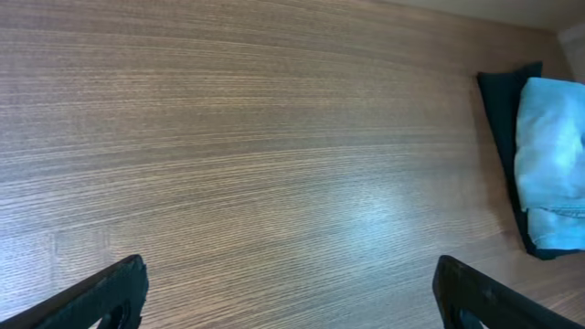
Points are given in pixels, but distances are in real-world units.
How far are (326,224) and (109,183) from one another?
8.55 inches

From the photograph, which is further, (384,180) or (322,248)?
(384,180)

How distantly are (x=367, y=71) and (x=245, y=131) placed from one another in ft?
0.67

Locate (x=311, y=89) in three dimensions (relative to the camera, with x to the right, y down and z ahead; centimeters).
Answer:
(2.2, -9.5, 36.9)

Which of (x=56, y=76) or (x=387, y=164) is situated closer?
(x=56, y=76)

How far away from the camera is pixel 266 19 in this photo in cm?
37.0

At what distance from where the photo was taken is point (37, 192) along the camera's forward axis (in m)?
0.24

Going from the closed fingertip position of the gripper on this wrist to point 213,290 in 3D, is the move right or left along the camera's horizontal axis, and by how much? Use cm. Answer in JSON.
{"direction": "left", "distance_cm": 7.2}

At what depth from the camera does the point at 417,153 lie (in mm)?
412

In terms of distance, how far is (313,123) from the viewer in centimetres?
35.8

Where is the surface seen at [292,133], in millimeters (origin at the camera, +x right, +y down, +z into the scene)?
(-2, -36, 342)

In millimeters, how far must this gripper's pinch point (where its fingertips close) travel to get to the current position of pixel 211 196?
210

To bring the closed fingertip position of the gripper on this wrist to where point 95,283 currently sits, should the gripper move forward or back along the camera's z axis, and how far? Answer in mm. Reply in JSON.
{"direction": "back", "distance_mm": 23}

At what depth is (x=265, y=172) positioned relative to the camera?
12.52 inches

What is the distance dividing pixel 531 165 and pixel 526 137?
45mm

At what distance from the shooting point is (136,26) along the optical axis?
0.30 m

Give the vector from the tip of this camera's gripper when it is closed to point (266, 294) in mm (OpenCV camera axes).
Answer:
(-25, 92, 191)

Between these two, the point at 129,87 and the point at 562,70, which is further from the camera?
the point at 562,70

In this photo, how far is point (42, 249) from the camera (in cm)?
23.0

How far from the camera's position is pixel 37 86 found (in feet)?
0.84

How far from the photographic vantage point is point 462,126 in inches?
18.29

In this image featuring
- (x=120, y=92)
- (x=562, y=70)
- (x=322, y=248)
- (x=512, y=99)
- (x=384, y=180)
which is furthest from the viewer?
(x=562, y=70)

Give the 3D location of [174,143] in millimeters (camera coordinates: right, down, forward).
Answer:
(-117, -22, 289)

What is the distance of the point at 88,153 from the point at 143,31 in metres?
0.14

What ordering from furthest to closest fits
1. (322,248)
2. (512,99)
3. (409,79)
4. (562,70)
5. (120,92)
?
(562,70)
(512,99)
(409,79)
(322,248)
(120,92)

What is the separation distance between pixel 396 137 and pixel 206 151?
0.25m

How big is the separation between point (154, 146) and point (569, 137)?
0.54 metres
